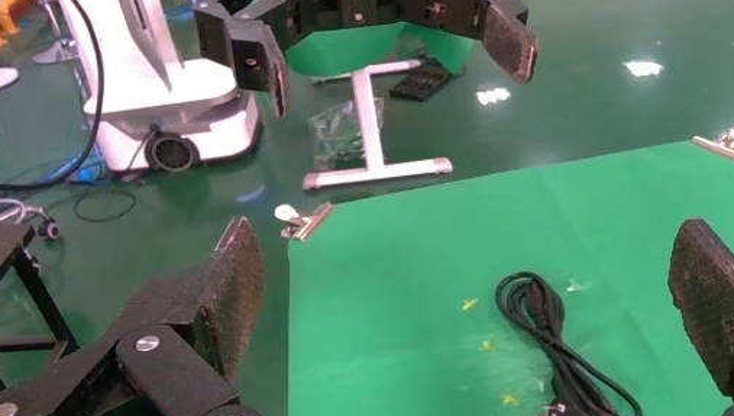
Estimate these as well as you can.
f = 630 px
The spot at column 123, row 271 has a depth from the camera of 205.2 centimeters.
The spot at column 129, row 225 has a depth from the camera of 227.1 centimeters.
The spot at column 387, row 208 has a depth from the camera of 82.6 centimeters.
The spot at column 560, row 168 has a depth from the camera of 84.7 centimeters.
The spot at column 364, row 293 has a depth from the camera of 69.6 centimeters.
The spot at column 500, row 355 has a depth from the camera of 59.4 centimeters.
